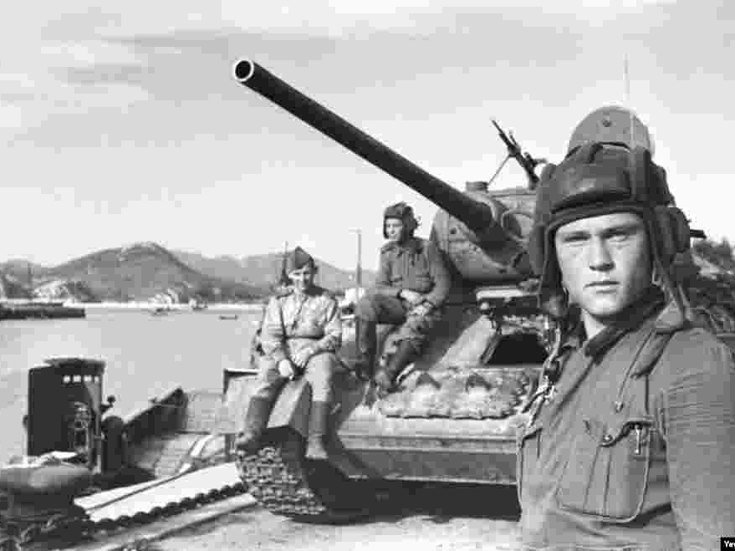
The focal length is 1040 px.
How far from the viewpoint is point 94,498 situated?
34.4 feet

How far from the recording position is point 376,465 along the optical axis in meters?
7.57

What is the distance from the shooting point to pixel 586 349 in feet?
6.10

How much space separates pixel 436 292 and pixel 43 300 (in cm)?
5701

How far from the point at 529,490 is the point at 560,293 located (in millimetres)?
477

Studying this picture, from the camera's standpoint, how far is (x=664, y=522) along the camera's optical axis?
161 centimetres

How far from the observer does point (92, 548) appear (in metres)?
7.49

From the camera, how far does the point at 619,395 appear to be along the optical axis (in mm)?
1687

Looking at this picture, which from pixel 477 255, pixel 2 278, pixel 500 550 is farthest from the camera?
pixel 2 278

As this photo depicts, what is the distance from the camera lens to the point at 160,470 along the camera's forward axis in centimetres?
1248

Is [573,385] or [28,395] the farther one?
[28,395]

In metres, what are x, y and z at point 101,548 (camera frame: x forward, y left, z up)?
(7.42, 1.89, -1.94)

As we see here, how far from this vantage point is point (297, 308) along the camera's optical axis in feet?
26.3

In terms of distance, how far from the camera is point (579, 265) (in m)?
1.81

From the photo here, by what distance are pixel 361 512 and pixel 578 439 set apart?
6.89 metres

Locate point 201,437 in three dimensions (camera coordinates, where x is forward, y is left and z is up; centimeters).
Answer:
(1310, 209, -204)

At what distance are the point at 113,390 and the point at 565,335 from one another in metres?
24.3

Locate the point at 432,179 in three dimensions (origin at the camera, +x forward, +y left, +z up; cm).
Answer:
(706, -44, 65)

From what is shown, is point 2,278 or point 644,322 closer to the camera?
point 644,322

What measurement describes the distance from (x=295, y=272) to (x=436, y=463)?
188 cm

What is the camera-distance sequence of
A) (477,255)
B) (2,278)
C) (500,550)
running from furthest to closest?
1. (2,278)
2. (477,255)
3. (500,550)

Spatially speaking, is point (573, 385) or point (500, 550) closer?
point (573, 385)

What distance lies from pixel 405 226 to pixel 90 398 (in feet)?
16.0
